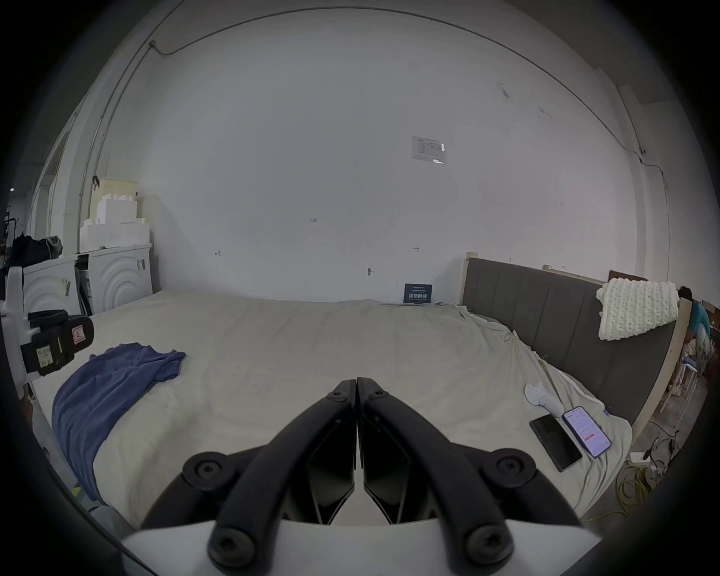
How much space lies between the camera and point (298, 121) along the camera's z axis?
1022 millimetres

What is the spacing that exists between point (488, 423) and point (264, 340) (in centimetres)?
68.4

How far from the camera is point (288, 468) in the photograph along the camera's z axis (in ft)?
0.139

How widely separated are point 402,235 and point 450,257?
0.336 m

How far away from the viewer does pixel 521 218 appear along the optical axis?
3.948ft

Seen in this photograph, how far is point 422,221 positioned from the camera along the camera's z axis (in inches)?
47.11

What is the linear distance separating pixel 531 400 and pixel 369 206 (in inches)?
45.61

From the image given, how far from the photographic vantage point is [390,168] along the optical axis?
1123 mm

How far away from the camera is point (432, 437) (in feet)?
0.183

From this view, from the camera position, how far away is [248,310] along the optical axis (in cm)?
92.2

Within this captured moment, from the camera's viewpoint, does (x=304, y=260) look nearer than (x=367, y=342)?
No

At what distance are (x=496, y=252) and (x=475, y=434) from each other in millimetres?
1280

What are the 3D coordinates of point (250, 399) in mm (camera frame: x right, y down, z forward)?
(-244, 245, 391)

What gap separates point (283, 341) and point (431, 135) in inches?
55.54

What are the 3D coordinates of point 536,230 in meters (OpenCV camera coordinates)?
(1.344, -0.447, 1.224)

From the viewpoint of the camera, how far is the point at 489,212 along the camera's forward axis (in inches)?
46.91

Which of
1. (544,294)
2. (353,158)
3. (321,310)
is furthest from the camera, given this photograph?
(353,158)

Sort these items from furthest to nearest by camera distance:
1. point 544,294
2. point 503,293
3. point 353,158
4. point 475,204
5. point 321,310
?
1. point 475,204
2. point 353,158
3. point 321,310
4. point 503,293
5. point 544,294

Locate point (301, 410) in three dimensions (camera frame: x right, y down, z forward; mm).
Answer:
(-123, 255, 388)

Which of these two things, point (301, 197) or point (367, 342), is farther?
point (301, 197)

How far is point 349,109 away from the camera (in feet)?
3.351

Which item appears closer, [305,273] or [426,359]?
[426,359]

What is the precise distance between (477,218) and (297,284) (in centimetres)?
121.1
